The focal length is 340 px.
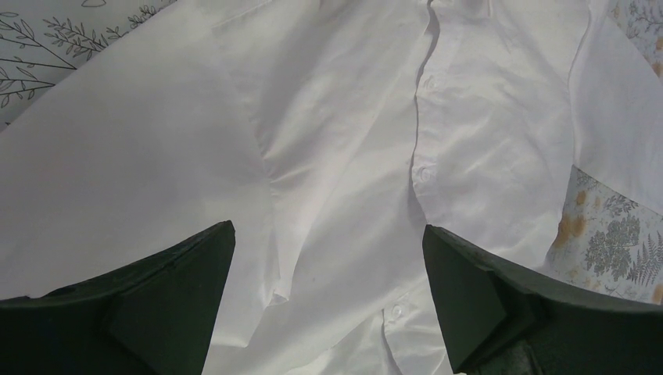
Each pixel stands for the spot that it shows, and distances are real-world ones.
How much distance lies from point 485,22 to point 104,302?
35.6 centimetres

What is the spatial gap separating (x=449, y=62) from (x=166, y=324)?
29.1 cm

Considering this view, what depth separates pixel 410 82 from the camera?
285mm

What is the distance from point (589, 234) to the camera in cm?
46.3

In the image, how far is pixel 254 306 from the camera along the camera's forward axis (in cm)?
21.6

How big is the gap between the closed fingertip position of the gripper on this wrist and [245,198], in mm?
78

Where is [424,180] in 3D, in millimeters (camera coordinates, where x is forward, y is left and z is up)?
(300, -81, 10)

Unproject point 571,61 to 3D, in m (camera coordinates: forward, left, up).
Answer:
(0.380, -0.273, 0.148)

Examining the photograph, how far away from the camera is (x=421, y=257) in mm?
274

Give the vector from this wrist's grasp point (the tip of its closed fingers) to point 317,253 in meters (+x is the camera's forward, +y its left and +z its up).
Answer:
(0.116, 0.010, -0.030)

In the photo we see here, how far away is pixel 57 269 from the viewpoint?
152 mm

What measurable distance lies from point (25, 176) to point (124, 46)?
0.09 meters

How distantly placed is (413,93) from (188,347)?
0.25 metres

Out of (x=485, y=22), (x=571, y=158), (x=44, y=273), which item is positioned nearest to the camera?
(x=44, y=273)

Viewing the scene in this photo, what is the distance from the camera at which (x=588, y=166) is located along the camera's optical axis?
0.44 metres

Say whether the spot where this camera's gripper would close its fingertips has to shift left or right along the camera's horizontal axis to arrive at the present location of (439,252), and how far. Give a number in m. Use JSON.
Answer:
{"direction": "right", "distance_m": 0.043}

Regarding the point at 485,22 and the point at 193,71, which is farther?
the point at 485,22

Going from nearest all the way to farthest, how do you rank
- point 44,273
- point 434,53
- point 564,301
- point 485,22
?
point 564,301 → point 44,273 → point 434,53 → point 485,22

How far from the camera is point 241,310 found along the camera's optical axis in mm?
209

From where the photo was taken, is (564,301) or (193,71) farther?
(193,71)

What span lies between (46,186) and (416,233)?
0.26 metres

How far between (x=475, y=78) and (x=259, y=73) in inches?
8.00

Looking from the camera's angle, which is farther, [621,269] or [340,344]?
[621,269]

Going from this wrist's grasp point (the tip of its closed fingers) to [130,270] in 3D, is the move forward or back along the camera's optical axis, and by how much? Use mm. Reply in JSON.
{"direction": "back", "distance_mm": 58}

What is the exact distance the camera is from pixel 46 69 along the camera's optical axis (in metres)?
0.18

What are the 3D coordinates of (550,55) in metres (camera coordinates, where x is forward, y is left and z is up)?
(0.358, -0.233, 0.146)

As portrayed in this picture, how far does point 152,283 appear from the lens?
3.26 inches
